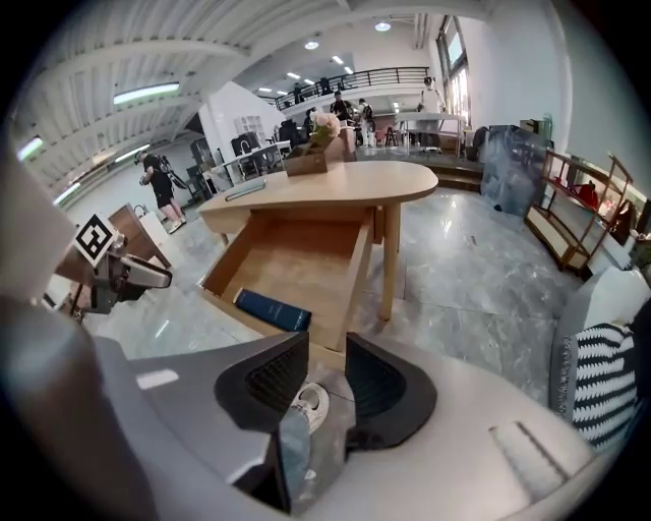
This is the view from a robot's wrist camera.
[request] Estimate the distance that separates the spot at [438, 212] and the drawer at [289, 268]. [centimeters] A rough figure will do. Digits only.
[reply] 126
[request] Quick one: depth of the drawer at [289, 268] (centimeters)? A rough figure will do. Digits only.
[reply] 34
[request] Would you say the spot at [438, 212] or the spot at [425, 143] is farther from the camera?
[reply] spot at [425, 143]
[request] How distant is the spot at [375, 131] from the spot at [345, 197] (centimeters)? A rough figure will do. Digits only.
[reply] 542
